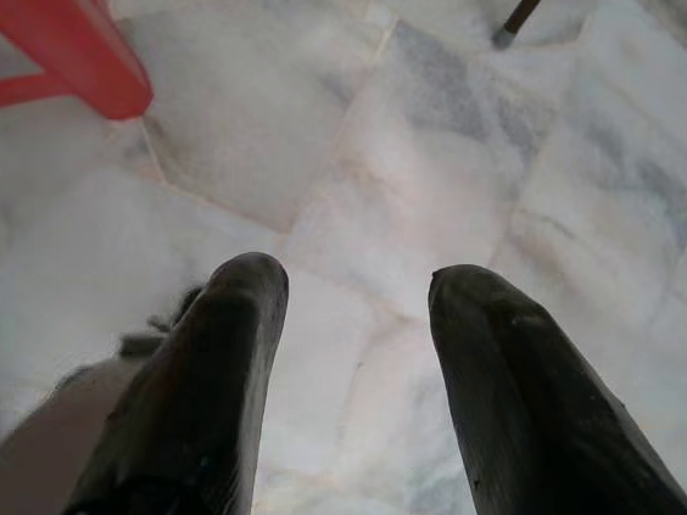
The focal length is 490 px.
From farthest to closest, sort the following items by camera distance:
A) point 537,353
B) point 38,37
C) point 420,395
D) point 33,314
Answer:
point 420,395
point 33,314
point 38,37
point 537,353

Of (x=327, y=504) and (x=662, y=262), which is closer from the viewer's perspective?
(x=327, y=504)

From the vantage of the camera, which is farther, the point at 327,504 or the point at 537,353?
the point at 327,504

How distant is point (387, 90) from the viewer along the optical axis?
677 mm

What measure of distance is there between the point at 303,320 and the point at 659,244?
574mm

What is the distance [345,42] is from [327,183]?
0.20 m

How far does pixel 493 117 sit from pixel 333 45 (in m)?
0.25

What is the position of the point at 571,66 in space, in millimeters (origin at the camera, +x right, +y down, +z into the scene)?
(341, -286, 734)

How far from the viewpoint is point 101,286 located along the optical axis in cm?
61.4

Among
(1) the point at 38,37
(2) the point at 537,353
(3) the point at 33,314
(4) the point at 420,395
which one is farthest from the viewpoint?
(4) the point at 420,395

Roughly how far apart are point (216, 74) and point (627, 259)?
26.40 inches

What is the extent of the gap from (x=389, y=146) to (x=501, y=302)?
625 mm

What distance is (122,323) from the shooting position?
62.0 cm

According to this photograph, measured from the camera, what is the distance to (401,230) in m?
0.69

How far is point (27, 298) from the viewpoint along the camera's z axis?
0.60m

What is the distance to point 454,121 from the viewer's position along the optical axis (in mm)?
697

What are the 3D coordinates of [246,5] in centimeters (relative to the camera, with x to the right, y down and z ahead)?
(-12.9, -33.5, 63.6)

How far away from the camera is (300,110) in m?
0.65

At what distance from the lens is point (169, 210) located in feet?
2.05

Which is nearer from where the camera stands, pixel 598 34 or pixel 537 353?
pixel 537 353

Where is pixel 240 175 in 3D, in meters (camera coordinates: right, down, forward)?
(-0.137, -0.108, 0.641)

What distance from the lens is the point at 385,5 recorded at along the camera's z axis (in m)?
0.67

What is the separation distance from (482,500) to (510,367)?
0.93 inches
